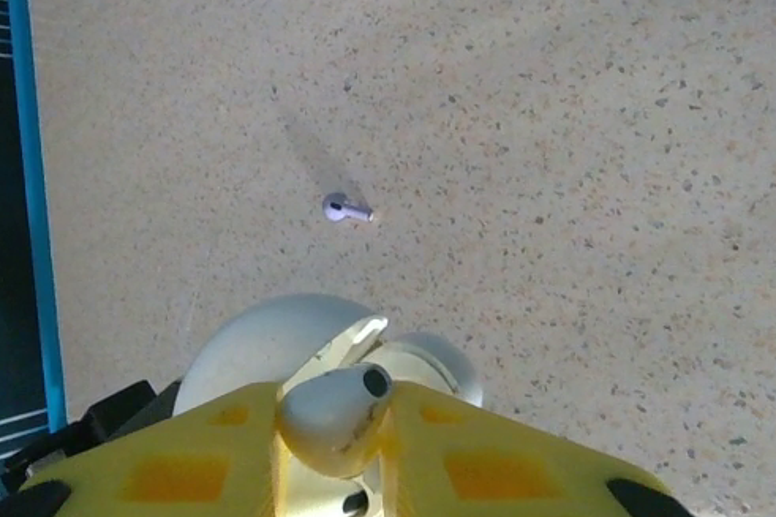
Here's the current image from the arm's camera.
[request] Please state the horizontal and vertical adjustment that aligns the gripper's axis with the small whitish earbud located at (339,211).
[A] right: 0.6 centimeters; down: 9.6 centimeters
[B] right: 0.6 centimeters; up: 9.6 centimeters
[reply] A
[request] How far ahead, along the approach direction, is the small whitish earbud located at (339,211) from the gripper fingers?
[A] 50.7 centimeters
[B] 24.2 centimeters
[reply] B
